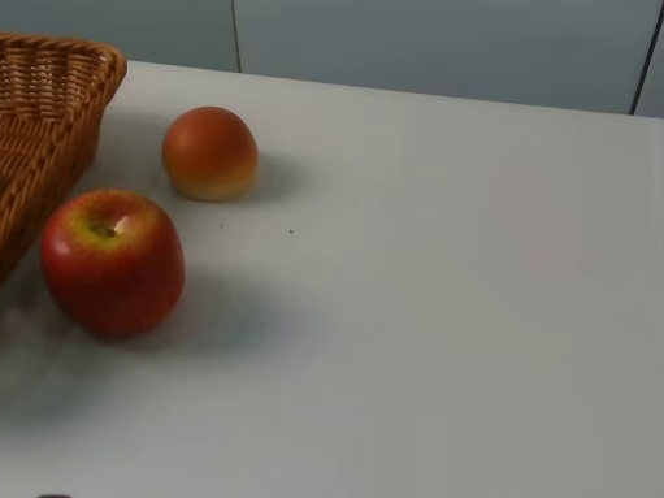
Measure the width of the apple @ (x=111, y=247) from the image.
7.7 cm.
